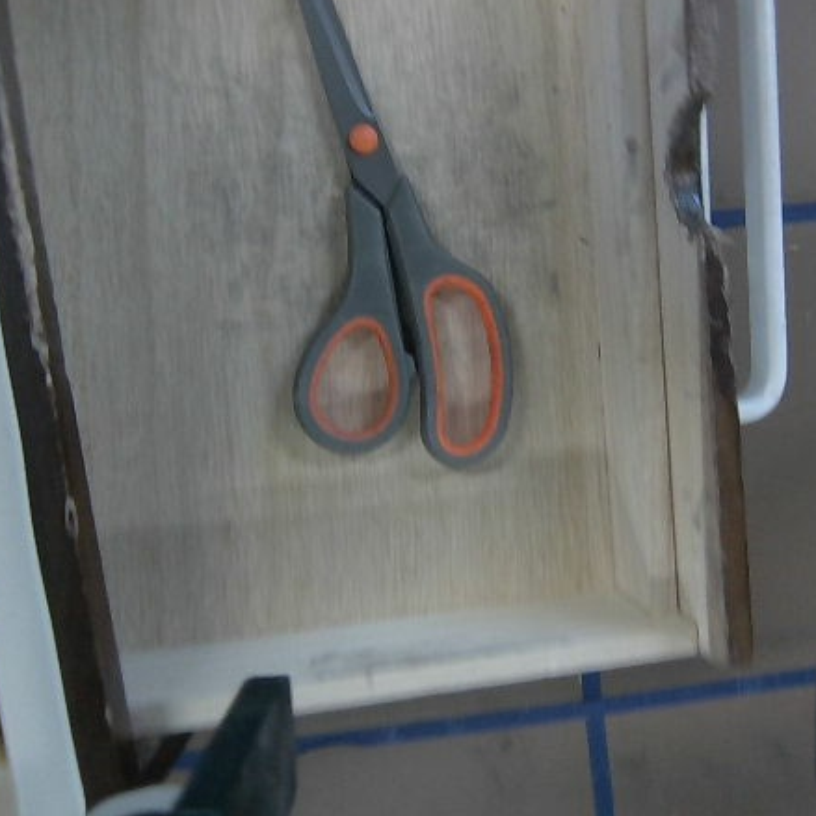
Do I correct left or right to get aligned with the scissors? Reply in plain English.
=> The scissors? left.
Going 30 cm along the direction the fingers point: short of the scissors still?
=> No
